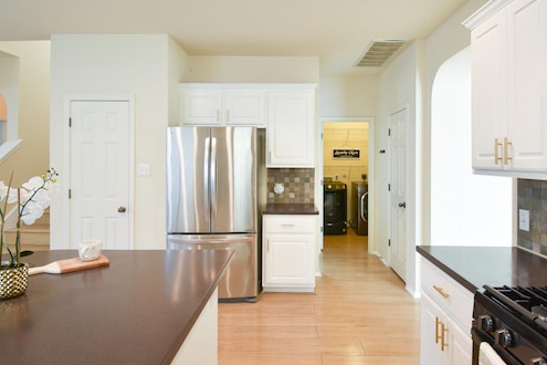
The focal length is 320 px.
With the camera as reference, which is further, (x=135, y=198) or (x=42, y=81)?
(x=42, y=81)

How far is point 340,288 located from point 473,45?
2.69m

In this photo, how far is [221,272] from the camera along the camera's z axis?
1.50 metres

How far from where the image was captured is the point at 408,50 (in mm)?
3301

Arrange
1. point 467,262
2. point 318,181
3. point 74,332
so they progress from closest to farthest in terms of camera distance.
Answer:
1. point 74,332
2. point 467,262
3. point 318,181

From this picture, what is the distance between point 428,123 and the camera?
9.87ft

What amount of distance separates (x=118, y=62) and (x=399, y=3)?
105 inches

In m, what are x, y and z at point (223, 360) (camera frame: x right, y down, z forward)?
(-0.35, 1.24, 2.33)

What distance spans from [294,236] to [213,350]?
6.03 feet

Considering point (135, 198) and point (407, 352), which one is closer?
point (407, 352)

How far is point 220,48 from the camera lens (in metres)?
3.45

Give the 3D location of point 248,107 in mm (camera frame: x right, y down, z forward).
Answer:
(-274, -825, 3426)

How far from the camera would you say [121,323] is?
3.33 feet

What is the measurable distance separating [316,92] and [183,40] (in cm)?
160

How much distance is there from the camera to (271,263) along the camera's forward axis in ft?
11.0

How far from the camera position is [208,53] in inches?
143

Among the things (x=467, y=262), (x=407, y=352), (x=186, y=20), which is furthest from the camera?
(x=186, y=20)

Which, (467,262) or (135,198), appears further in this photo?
(135,198)

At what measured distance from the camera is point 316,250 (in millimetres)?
3730

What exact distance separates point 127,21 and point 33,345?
2.77m

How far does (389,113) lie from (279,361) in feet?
10.1

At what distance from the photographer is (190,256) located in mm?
1729

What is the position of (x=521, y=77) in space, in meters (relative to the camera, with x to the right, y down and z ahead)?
(1.13, -0.48, 1.37)
